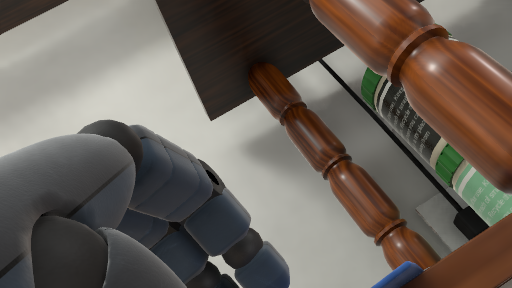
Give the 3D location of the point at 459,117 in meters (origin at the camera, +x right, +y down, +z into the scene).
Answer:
(0.098, -0.013, 0.221)

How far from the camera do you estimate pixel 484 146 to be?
0.213 metres

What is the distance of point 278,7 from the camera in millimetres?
573

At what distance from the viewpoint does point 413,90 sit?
0.795ft

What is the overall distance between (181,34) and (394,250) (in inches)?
12.96

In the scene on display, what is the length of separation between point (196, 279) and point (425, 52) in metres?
0.168

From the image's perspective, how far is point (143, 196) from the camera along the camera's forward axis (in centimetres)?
12.4

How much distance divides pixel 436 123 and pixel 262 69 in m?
0.391

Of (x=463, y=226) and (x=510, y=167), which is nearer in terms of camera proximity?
(x=510, y=167)

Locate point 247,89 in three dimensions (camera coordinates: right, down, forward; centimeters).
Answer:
(-1.2, -7.7, 65.2)

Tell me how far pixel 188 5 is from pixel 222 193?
0.398m

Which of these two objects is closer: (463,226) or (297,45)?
(463,226)

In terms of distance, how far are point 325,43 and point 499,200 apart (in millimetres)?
343

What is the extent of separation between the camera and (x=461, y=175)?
0.441 meters

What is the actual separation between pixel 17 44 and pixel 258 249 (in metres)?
0.960

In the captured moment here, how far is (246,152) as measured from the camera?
0.694m

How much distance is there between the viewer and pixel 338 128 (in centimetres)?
68.7

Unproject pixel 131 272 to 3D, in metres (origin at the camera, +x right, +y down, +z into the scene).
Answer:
(-0.019, 0.020, 0.071)

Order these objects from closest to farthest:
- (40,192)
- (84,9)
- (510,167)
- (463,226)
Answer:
1. (40,192)
2. (510,167)
3. (463,226)
4. (84,9)

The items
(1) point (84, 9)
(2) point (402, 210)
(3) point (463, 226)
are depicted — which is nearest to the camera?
(3) point (463, 226)

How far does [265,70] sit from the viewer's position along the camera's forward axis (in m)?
0.605

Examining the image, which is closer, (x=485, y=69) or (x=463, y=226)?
(x=485, y=69)

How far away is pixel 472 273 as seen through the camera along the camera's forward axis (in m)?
0.161
